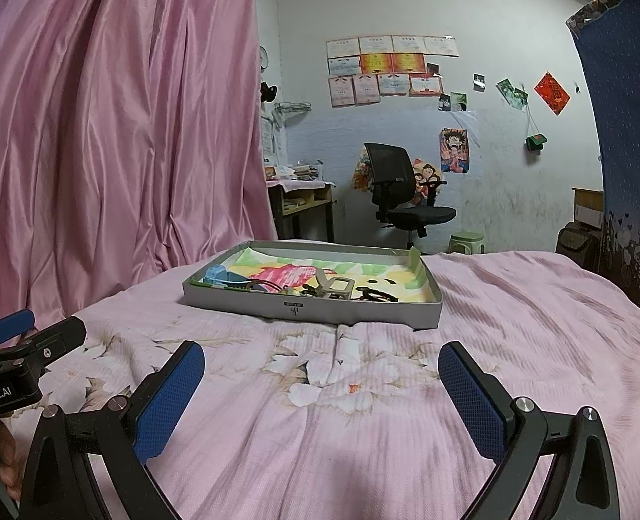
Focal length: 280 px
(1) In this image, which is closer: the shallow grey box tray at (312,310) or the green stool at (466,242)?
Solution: the shallow grey box tray
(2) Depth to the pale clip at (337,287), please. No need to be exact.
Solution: 374 mm
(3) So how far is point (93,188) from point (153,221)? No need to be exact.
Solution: 481 mm
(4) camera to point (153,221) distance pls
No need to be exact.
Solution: 915 mm
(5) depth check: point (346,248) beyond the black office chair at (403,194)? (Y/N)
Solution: N
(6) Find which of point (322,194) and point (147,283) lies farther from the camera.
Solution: point (322,194)
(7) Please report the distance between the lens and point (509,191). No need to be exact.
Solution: 1869 mm
